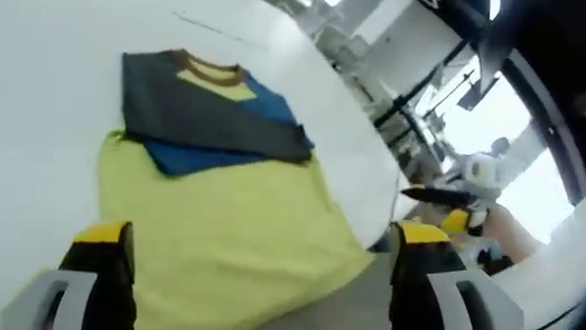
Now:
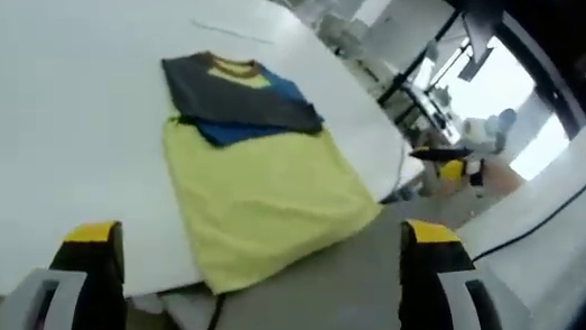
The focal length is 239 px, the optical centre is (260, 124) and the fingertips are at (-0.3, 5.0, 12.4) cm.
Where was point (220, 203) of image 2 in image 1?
[161, 255]
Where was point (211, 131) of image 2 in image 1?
[164, 155]
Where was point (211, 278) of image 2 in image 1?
out of view
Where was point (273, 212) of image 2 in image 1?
[232, 269]
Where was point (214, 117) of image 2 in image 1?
[172, 135]
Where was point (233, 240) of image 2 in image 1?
[173, 306]
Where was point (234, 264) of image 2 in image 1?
out of view
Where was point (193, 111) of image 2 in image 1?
[144, 126]
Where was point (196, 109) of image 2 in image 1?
[150, 123]
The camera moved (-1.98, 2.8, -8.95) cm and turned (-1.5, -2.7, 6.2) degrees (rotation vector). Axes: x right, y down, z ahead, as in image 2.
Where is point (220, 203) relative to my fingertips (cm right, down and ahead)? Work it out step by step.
Match in image 1: (161, 255)
Lens distortion: too large to triangulate
Depth by eye ~ 27.3 cm
Right of the camera ~ -4.9 cm
Down from the camera ~ 9.5 cm
Offset = (right, down, depth) - fingertips = (-4.9, 9.5, 27.3) - (-0.3, 5.0, 12.4) = (-4.6, 4.5, 14.9) cm
Between the fingers? no
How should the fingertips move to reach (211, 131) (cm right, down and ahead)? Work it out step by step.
Match in image 1: (164, 155)
Lens distortion: too large to triangulate
Depth by eye ~ 34.0 cm
Right of the camera ~ -7.2 cm
Down from the camera ~ 1.0 cm
Offset = (right, down, depth) - fingertips = (-7.2, 1.0, 34.0) - (-0.3, 5.0, 12.4) = (-6.9, -4.0, 21.6) cm
Between the fingers? no
